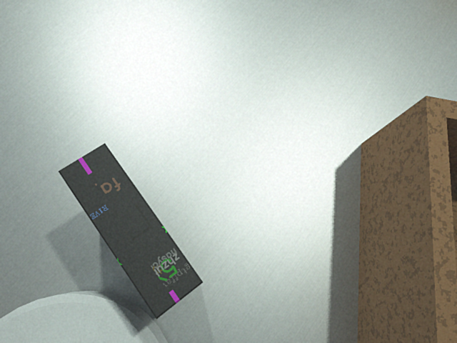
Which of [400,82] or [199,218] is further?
[400,82]

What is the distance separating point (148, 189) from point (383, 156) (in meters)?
0.161

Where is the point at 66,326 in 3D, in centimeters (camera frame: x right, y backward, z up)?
(-8.3, -17.2, -8.0)

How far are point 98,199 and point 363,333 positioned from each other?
182 millimetres

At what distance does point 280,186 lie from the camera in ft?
0.797

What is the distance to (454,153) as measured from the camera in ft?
0.747

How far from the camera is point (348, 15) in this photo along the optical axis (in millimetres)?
294

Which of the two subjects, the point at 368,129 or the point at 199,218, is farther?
the point at 368,129

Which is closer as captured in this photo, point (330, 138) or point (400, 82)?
point (330, 138)

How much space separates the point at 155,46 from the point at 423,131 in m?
0.199

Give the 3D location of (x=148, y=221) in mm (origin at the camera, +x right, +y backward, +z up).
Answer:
(-37, -154, -23)

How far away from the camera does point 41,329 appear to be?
0.170 m

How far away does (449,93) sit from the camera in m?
0.283

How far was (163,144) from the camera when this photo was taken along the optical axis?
0.793 feet

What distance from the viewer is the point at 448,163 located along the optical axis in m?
0.178

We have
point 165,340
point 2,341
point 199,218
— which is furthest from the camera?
point 199,218

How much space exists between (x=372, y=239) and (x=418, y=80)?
15.2 cm

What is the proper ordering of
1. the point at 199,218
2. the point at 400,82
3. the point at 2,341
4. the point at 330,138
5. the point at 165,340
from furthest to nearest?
the point at 400,82
the point at 330,138
the point at 199,218
the point at 165,340
the point at 2,341

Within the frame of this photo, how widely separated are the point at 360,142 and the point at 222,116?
0.358 ft

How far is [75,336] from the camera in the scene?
17.1 cm

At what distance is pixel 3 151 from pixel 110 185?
12.3cm

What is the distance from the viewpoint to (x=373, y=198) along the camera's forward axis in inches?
8.99

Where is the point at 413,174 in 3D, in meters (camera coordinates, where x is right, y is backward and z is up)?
(0.104, -0.188, -0.001)
